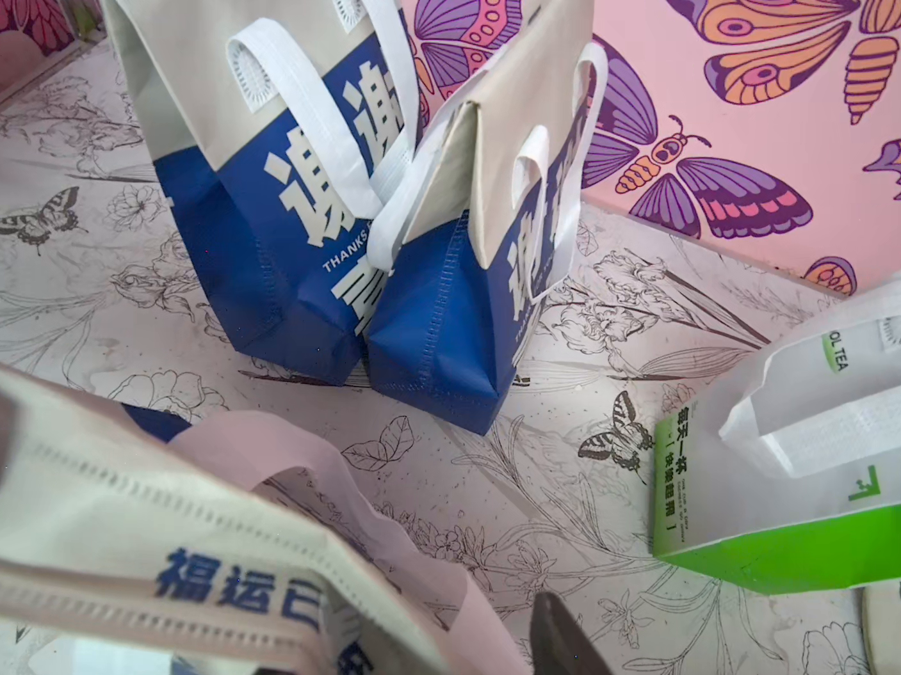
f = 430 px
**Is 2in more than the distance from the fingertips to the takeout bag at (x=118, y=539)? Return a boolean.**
false

